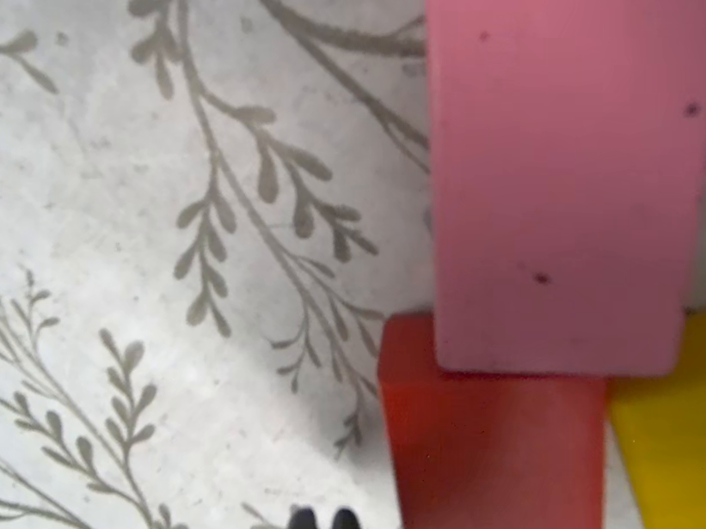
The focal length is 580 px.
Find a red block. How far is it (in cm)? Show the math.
Position in the image: (495, 443)
Edge pixels: (387, 427), (604, 433)
Span in pixels = sqrt((604 - 387)^2 + (433 - 427)^2) = 217 px
Real span: about 2.9 cm
Distance from the camera = focal length * real span / span in pixels = 580 * 2.9 / 217 = 7.8 cm
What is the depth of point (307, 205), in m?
0.09
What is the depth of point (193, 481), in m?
0.11
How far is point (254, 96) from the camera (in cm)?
8.0
